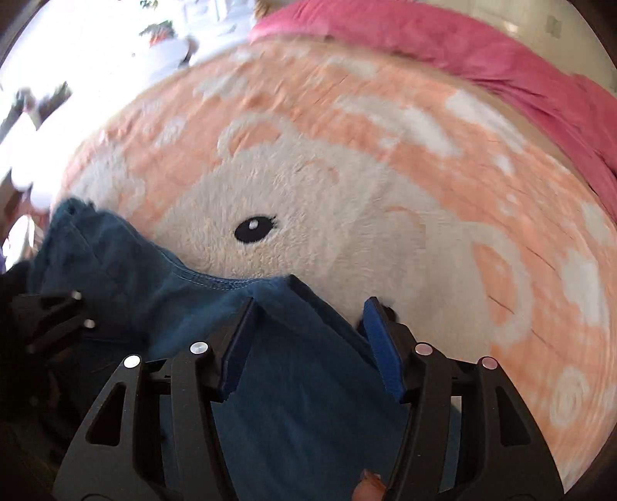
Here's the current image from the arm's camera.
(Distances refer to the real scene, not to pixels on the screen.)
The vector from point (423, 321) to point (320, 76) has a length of 15.7 inches.
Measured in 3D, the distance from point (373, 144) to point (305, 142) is 2.9 inches.
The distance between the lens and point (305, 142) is 9.3 inches.
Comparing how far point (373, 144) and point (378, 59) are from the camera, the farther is point (378, 59).
